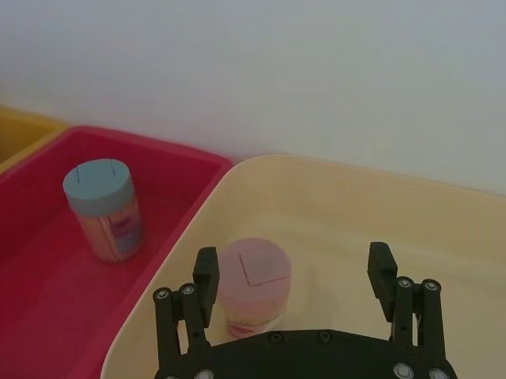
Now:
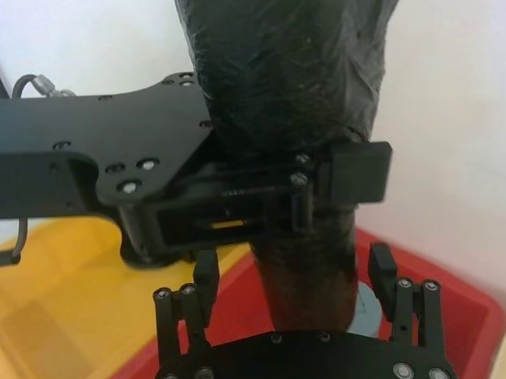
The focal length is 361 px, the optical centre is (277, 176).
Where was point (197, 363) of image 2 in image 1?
on the gripper
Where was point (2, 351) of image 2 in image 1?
out of view
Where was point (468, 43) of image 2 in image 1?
out of view
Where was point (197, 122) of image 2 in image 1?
out of view
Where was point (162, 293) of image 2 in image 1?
on the gripper
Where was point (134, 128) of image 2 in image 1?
out of view
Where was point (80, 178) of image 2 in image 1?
out of view
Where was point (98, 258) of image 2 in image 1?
out of view
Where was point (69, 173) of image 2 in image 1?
out of view
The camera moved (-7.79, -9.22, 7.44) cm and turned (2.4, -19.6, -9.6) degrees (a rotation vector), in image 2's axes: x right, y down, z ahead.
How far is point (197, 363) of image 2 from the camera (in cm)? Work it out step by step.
Match in image 1: it moves with the camera, so can't triangulate
Depth ≈ 9.0 cm
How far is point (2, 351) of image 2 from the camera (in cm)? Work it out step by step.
Match in image 1: out of view, so can't triangulate
Depth ≈ 24.9 cm
